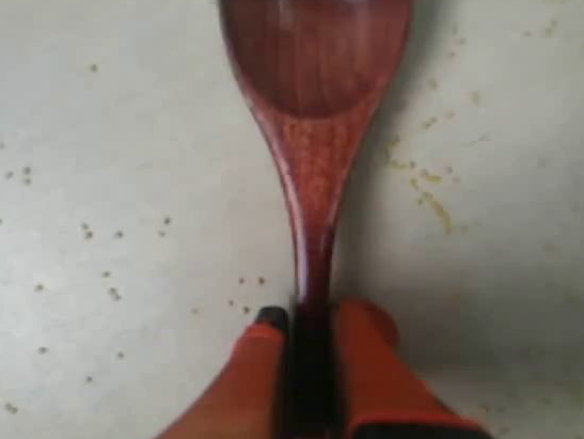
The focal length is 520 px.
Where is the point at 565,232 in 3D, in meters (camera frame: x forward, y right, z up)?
(0.115, 0.060, -0.003)

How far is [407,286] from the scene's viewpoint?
0.400 ft

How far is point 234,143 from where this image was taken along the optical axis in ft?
0.396

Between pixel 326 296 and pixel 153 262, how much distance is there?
4.5cm

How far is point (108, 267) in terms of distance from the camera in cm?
13.0

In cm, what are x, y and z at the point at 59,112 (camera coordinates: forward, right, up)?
(12.4, -5.4, 2.5)

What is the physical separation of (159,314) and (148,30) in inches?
2.63

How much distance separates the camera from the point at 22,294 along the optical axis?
0.134 meters

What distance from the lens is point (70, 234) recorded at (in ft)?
0.426

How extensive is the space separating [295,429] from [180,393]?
0.116ft

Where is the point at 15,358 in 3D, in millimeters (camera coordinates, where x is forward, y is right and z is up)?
(138, -70, -35)

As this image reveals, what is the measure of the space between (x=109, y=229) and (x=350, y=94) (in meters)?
0.066

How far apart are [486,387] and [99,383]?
9.5 cm

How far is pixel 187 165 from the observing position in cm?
12.3

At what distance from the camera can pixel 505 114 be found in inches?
4.42

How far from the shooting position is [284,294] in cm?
12.6

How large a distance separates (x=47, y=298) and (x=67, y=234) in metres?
0.018

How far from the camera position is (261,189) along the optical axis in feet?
0.400
